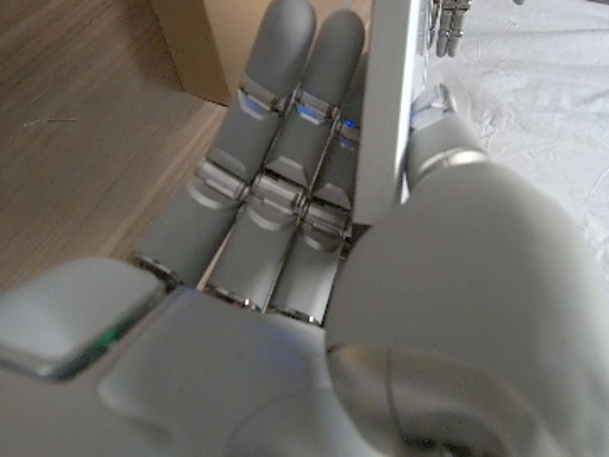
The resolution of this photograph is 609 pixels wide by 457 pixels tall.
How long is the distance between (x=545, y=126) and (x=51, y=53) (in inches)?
36.11

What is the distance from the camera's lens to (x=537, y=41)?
0.961 metres

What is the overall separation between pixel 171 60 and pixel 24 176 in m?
0.167

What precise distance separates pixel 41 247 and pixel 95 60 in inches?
5.97

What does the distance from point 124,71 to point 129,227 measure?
143 millimetres

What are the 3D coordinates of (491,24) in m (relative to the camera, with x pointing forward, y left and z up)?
(1.030, -0.549, 0.551)

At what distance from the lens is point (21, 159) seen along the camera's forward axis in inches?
12.11

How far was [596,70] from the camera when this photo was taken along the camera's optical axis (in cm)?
87.4

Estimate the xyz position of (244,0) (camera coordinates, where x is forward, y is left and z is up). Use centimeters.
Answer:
(37.0, 5.6, 20.5)

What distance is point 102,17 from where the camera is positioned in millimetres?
325

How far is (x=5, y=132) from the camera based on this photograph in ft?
0.961

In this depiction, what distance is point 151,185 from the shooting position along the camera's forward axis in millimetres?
422

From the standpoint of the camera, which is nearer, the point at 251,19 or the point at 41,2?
the point at 41,2

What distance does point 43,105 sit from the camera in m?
0.307

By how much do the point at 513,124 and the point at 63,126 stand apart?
871 mm

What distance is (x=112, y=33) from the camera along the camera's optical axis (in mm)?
336

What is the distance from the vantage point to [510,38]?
987 mm

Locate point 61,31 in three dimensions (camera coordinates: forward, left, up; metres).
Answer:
(0.302, 0.179, 0.137)

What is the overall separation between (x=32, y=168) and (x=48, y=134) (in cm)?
2.7
